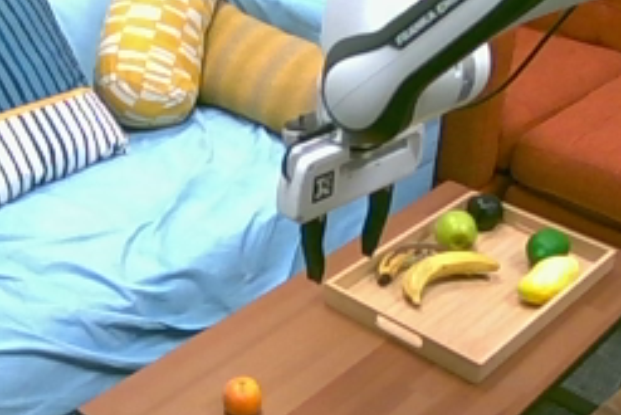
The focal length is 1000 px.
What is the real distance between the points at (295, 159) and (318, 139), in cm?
3.5
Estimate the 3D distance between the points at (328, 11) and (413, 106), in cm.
16.4
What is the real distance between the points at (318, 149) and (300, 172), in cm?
3.2
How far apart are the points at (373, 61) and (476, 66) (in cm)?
12.9
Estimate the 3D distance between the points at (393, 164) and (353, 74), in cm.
25.4
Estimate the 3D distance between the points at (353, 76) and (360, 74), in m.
0.008
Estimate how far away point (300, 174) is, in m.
1.019
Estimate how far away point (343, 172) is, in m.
1.063
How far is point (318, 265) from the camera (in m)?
1.120
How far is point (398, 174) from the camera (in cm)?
113.2
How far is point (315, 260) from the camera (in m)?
1.119
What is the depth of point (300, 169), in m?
1.018
